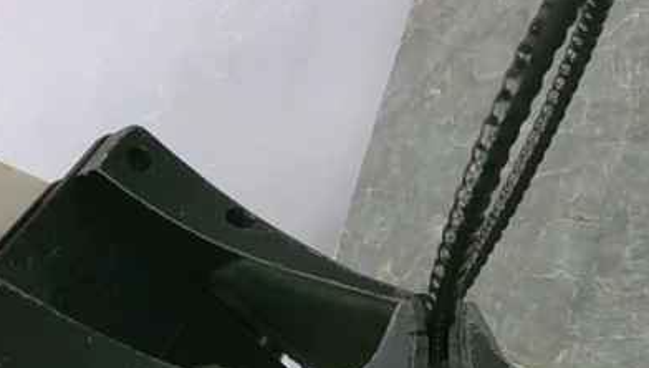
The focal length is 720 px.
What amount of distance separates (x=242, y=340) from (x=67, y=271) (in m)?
0.057

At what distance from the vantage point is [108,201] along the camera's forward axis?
0.213m

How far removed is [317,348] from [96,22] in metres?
0.608

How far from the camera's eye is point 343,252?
755mm

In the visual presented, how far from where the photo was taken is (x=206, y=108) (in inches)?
31.13

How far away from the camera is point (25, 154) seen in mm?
756

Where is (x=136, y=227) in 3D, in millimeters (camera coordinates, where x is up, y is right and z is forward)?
(-13, -52, 215)

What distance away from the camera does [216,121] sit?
31.32 inches

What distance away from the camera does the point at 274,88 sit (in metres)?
0.805

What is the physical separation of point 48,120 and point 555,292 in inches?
21.55

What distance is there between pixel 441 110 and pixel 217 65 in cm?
27.5

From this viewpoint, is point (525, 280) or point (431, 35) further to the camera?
point (431, 35)

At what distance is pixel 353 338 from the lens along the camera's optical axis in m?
0.213

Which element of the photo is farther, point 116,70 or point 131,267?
point 116,70

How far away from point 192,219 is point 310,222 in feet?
2.047

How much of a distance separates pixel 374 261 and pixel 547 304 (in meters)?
0.279

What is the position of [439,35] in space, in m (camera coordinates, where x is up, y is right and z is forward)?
(0.138, 0.109, 0.669)

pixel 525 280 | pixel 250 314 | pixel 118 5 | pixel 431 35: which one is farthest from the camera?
pixel 118 5

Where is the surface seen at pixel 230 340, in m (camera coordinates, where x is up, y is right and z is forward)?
(-0.049, -0.028, 0.230)

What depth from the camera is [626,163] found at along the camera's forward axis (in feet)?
1.220

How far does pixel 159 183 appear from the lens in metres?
0.214

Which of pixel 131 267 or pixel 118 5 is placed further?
pixel 118 5

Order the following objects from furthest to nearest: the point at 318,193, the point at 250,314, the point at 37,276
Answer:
the point at 318,193 > the point at 250,314 > the point at 37,276
